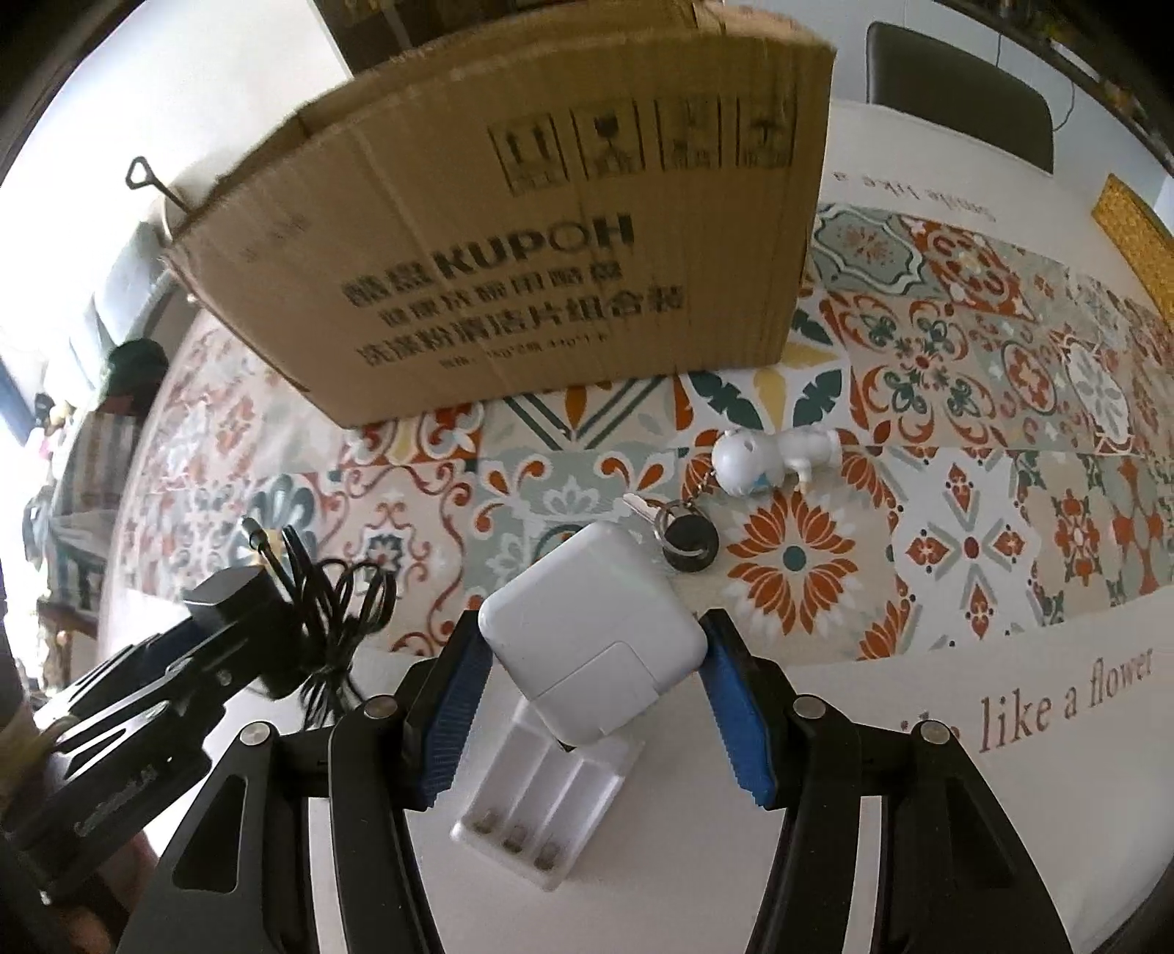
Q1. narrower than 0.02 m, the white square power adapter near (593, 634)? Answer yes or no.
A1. no

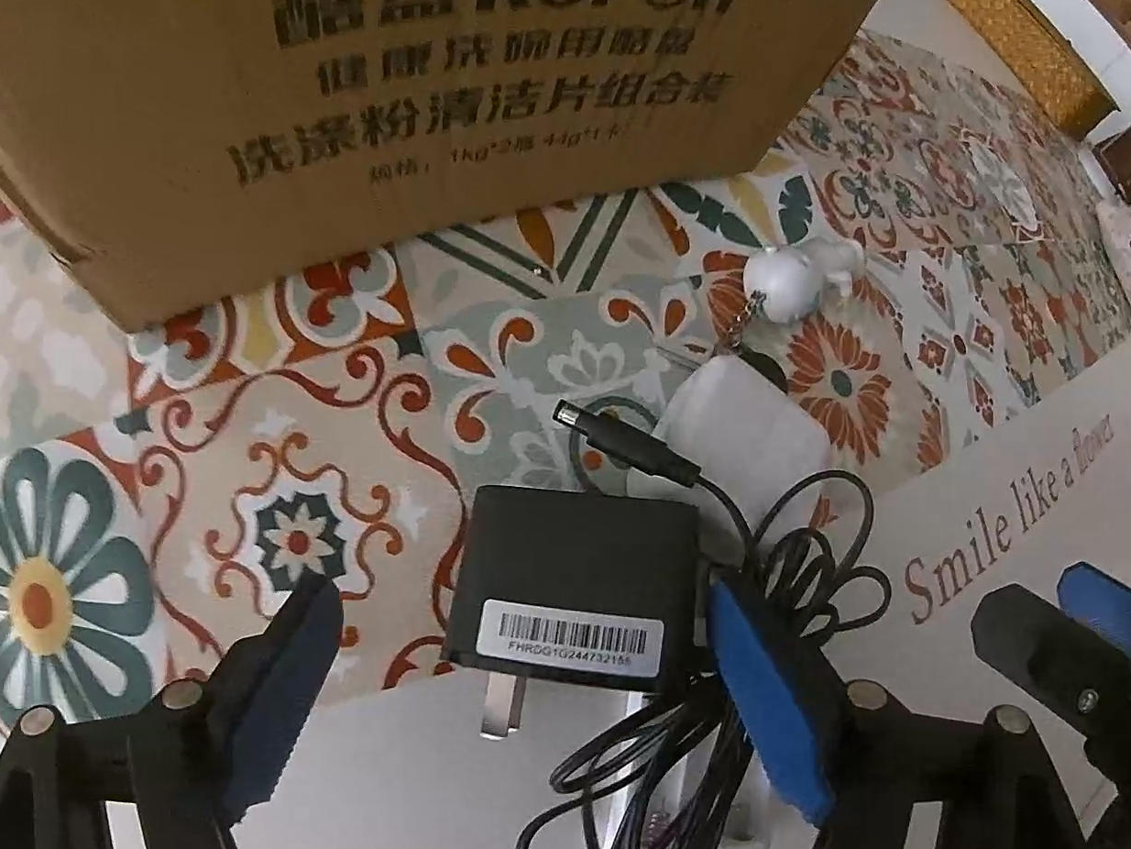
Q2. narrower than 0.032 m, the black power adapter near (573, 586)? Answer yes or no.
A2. no

